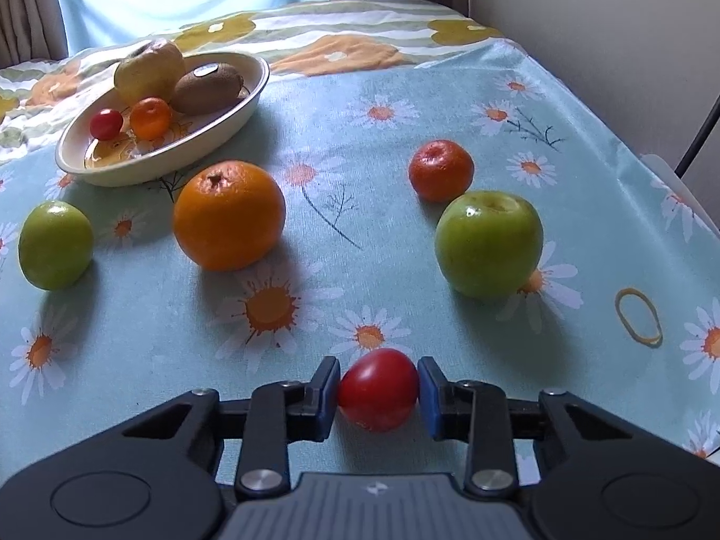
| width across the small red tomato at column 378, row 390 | 2.6 centimeters. |
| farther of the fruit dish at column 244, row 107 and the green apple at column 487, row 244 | The fruit dish. |
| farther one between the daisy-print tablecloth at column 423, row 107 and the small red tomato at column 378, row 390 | The daisy-print tablecloth. |
